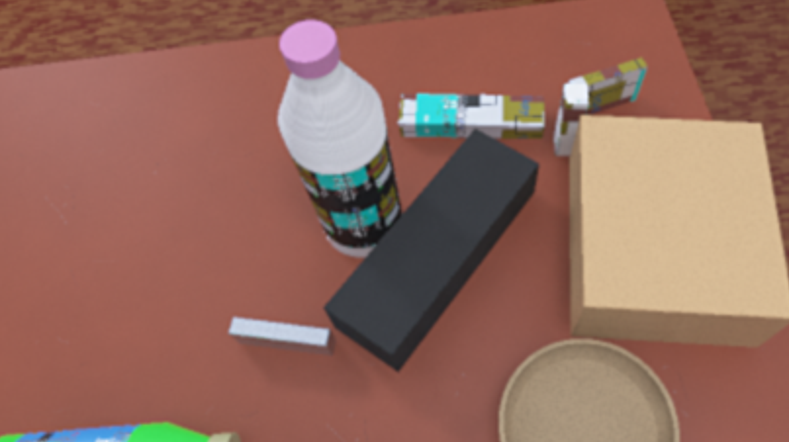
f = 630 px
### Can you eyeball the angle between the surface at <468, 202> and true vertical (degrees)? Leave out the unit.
90

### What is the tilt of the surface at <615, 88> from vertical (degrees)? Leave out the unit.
0

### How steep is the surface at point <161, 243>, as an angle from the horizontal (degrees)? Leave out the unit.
0

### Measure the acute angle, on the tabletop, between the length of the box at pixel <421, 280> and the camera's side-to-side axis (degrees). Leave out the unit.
52

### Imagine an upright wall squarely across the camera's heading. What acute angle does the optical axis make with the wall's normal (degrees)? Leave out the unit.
60

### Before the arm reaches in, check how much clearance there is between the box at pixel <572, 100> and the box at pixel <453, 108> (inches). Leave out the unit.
0.4

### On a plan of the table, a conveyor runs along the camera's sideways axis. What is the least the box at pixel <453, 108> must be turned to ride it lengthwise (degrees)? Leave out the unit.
5

